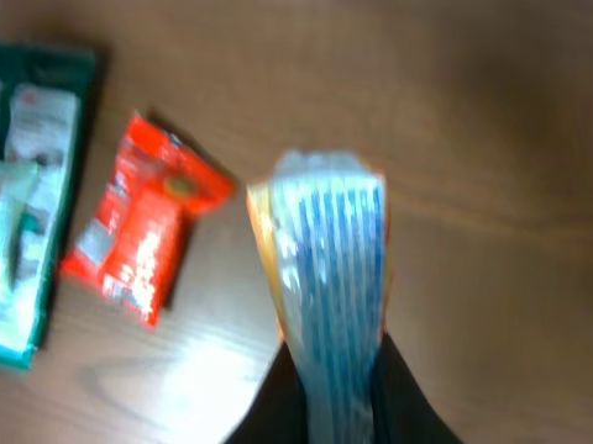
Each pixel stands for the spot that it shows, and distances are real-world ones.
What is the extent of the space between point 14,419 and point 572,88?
63.4 cm

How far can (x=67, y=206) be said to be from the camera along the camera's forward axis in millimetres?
398

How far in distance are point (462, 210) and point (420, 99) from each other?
11.5 cm

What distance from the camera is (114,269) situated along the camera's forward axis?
370 millimetres

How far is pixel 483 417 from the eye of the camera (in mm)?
371

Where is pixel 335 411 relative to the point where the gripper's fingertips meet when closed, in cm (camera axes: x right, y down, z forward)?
(-0.1, -0.4, -3.0)

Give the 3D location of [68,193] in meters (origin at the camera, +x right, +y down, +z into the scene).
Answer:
(-0.215, -0.028, 0.396)

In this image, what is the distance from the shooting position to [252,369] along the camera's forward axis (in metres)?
0.393

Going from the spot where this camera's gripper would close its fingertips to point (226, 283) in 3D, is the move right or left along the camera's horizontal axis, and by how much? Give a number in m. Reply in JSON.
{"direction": "left", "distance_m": 0.074}

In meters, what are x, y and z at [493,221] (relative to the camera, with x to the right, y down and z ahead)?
(0.190, -0.001, 0.371)

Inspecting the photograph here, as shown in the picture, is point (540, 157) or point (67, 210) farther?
point (67, 210)

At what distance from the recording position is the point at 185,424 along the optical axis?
399 millimetres

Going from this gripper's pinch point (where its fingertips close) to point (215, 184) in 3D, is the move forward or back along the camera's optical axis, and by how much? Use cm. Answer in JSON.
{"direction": "forward", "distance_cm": 28.5}

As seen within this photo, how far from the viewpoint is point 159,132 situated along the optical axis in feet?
1.250

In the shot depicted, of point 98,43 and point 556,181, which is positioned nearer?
point 556,181

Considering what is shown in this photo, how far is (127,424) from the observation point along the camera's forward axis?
15.93 inches

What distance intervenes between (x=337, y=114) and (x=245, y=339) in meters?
0.236

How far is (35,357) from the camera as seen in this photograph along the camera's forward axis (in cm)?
41.3

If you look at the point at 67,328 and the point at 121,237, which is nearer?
the point at 121,237

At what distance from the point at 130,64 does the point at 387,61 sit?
0.251 metres

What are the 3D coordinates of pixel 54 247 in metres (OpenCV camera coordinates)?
(-0.225, 0.024, 0.393)

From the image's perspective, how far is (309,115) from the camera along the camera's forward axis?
0.387m

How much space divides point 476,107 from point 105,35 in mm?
369

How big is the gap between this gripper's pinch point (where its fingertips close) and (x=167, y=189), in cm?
29.7

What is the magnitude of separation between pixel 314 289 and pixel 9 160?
0.419m
